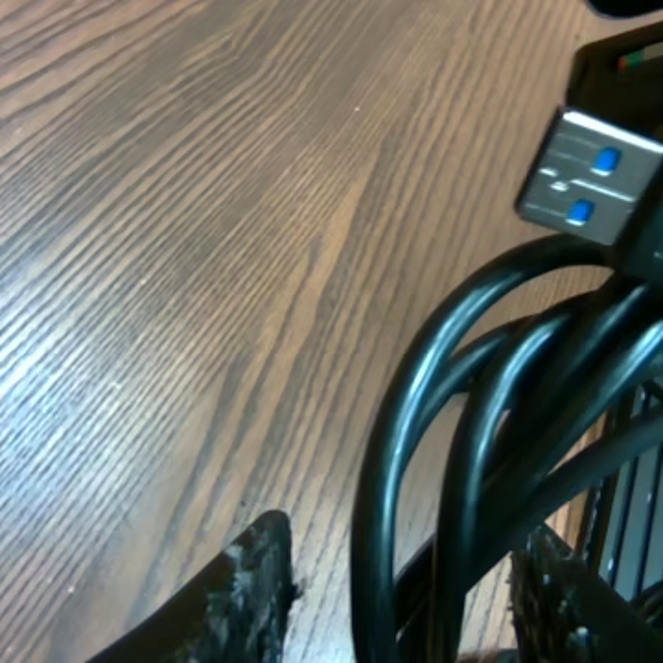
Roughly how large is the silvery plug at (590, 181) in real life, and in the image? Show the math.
True span: about 1.6 cm
Endpoints: (569, 233), (614, 126)
Span in the image = sqrt((614 - 569)^2 + (233 - 126)^2) = 116 px
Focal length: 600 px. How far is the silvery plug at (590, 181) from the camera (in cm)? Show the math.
Depth = focal length * true span / span in the image = 600 * 1.6 / 116 = 8.3 cm
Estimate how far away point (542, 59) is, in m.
0.448
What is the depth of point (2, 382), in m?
0.199
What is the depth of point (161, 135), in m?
0.258
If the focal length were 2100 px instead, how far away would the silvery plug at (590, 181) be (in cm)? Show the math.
Depth = focal length * true span / span in the image = 2100 * 1.6 / 116 = 29.0 cm
